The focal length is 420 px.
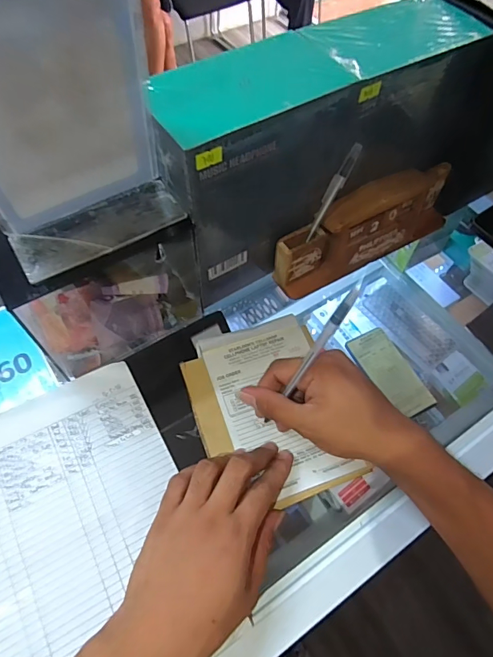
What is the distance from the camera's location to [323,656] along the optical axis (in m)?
1.112

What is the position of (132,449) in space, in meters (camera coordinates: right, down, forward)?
(-0.101, 0.107, 0.371)

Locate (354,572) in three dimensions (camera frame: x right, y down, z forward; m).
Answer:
(0.086, 0.196, 0.333)

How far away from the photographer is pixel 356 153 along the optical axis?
382mm

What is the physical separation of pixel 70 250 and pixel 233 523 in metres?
0.233

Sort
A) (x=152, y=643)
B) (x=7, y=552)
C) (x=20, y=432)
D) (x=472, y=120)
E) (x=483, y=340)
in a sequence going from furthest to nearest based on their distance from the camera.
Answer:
(x=483, y=340), (x=472, y=120), (x=20, y=432), (x=7, y=552), (x=152, y=643)

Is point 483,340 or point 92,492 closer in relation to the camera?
point 92,492

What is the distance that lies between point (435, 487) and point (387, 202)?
280 millimetres

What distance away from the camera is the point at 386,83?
1.169 ft

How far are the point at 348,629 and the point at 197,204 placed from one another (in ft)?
4.145

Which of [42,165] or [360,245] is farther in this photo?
[360,245]

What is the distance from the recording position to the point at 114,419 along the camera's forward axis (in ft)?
1.258

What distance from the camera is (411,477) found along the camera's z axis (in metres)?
0.325

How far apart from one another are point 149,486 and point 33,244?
21.6 centimetres

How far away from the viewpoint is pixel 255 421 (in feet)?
1.261

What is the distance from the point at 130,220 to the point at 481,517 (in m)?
0.347

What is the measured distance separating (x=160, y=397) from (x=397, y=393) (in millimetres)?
381

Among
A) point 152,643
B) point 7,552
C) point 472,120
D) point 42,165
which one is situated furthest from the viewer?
point 472,120

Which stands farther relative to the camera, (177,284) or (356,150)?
(177,284)

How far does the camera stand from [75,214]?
0.336 metres

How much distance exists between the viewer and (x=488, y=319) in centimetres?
71.3

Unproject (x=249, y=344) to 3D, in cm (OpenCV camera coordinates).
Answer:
(0.3, 1.7, 42.5)

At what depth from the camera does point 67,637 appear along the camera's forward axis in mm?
300
